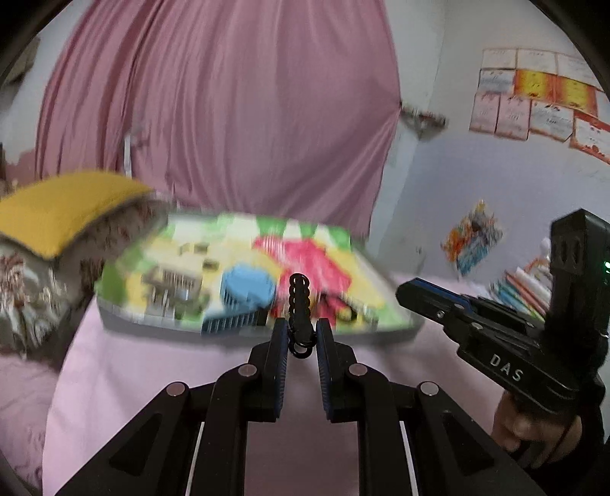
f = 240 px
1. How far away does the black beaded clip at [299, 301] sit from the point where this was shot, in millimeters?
140 millimeters or so.
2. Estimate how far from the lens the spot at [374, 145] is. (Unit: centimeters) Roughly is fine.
Depth: 126 centimeters.
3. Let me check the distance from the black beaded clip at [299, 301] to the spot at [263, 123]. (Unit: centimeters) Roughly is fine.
approx 123 centimeters
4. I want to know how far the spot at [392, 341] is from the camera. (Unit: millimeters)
The spot at [392, 341] sits about 245 millimeters away.
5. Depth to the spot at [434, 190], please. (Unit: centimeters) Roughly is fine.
The camera is 122 centimeters from the spot at [434, 190].
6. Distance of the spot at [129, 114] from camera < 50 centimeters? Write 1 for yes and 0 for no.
0
